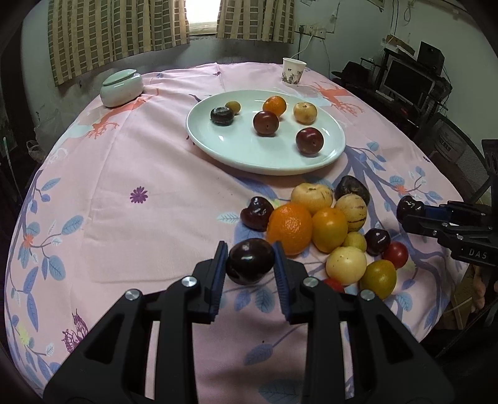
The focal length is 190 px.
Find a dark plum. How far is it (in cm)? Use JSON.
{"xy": [250, 261], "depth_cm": 10.1}
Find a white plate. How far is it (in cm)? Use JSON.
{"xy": [237, 149], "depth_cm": 26.5}
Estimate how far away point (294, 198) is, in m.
0.193
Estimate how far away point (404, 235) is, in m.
0.192
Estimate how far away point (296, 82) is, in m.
0.490
